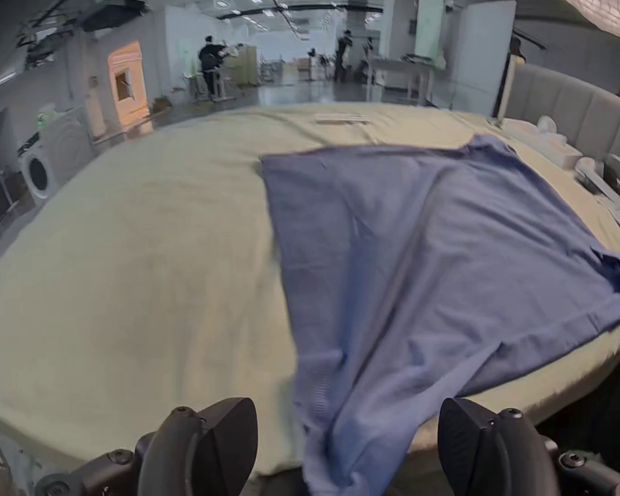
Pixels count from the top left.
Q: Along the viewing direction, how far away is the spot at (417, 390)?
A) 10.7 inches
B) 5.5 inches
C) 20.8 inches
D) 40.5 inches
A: B)
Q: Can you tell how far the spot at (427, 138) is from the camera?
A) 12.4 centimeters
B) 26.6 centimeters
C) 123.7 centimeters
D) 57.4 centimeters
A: D)
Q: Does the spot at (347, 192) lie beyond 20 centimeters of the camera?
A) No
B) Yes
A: B)
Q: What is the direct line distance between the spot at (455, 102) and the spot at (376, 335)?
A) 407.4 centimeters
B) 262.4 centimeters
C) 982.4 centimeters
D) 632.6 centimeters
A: A)
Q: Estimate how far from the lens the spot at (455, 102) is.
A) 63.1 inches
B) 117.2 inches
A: B)
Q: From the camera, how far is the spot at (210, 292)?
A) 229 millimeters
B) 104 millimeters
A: A)
